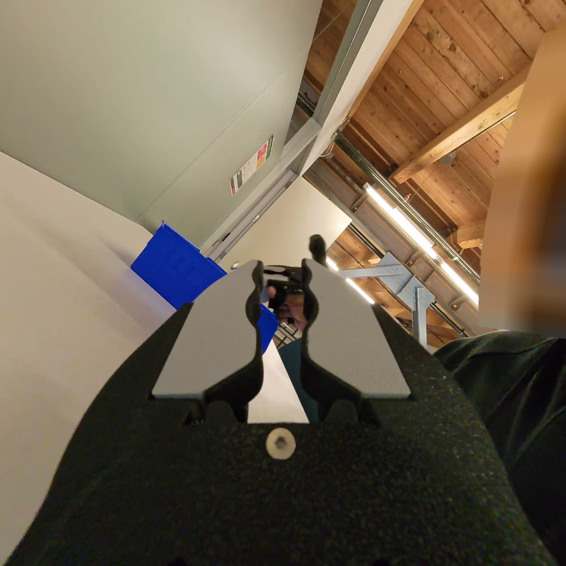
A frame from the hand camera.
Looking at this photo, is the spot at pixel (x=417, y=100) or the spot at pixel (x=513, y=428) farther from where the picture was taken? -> spot at pixel (x=417, y=100)
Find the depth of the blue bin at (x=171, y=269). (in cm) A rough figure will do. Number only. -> 42
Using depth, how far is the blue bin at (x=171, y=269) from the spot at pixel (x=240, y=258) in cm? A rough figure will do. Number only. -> 260
